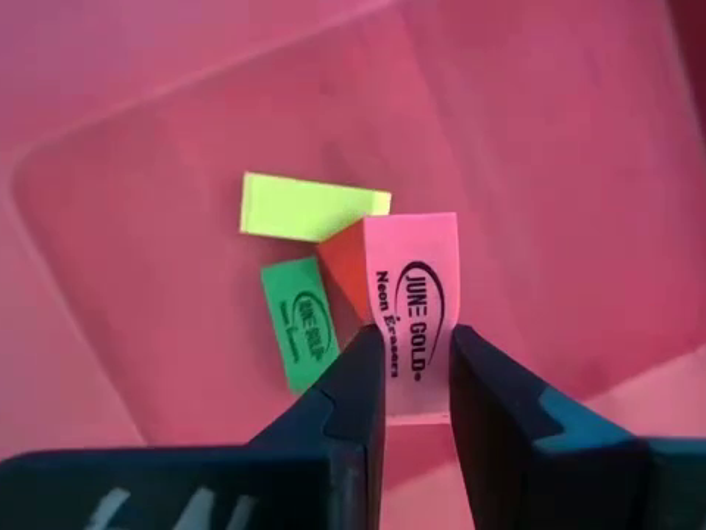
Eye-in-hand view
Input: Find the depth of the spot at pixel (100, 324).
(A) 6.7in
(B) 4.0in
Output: (A) 6.7in
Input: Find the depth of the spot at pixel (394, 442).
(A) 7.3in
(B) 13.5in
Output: (A) 7.3in
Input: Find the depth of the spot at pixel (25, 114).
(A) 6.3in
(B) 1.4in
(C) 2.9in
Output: (A) 6.3in
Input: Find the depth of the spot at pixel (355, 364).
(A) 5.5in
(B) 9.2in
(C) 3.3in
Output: (C) 3.3in
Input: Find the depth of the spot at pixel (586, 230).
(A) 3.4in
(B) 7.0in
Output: (B) 7.0in
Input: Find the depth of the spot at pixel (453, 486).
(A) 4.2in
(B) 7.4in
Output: (B) 7.4in
